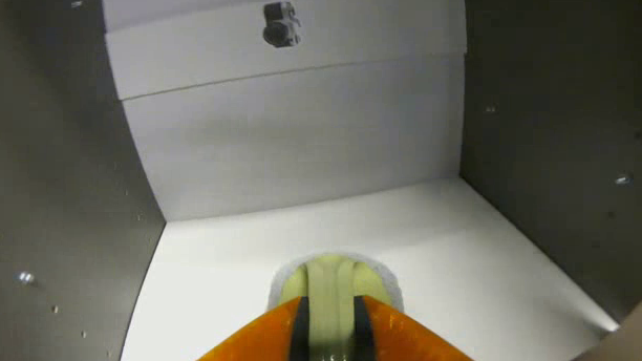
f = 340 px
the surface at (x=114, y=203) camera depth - 0.24 m.
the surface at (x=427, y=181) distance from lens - 0.38 m.
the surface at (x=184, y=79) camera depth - 0.27 m.
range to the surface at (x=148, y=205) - 0.31 m.
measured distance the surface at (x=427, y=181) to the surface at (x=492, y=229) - 0.12 m.
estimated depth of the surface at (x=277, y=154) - 0.33 m.
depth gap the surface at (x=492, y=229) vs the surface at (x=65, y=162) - 0.10 m.
